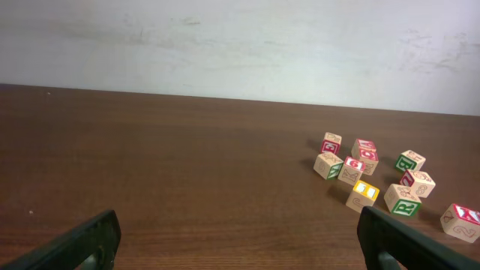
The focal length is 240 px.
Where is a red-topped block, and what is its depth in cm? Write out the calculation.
Location: (461, 220)
Endpoints: (456, 237), (466, 207)
Size in pixels = sqrt((466 - 456)^2 + (237 - 207)^2) = 32 px
Real size: about 4.2 cm
Distance from the camera = focal length * real size / size in pixels = 240 * 4.2 / 32 = 31.5 cm
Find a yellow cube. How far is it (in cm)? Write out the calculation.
Location: (364, 193)
Endpoints: (356, 210), (369, 183)
Size in pixels = sqrt((369 - 356)^2 + (210 - 183)^2) = 30 px
Real size: about 4.2 cm
Distance from the camera = focal length * real size / size in pixels = 240 * 4.2 / 30 = 33.6 cm
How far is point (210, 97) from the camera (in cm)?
62.2
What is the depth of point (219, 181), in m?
0.36
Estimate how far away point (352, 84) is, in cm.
64.6
